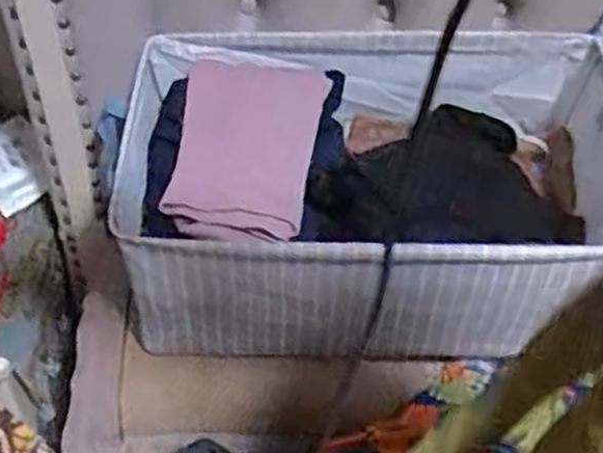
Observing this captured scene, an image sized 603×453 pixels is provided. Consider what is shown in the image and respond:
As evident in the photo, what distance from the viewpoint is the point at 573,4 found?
87.3 centimetres

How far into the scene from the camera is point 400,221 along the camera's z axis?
2.520 ft

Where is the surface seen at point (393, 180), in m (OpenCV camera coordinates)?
(0.085, -0.043, 0.762)

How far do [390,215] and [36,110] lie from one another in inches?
14.86

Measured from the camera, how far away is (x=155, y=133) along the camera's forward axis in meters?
0.837

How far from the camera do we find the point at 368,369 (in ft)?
2.732

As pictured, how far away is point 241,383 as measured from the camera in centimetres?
84.3

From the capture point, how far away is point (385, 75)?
87.7 centimetres

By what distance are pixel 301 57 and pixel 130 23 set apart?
17.7 centimetres

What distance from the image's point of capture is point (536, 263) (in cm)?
68.3

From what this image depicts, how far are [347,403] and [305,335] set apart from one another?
101 mm

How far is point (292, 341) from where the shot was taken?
0.803 meters

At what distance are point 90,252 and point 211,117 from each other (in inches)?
9.67

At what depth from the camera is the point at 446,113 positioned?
34.87 inches

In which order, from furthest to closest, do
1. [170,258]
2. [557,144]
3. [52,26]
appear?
[557,144], [52,26], [170,258]

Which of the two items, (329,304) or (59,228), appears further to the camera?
(59,228)

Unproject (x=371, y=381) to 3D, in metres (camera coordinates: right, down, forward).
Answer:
(0.070, 0.158, 0.833)

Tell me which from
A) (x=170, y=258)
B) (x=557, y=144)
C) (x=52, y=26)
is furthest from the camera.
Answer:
(x=557, y=144)

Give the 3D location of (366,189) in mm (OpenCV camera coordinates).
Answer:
(61, -35, 774)

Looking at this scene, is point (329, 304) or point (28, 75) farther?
point (28, 75)

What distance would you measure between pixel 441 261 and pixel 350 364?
7.48 inches

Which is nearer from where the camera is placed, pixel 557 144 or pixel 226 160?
pixel 226 160

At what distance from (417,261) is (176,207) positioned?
9.08 inches
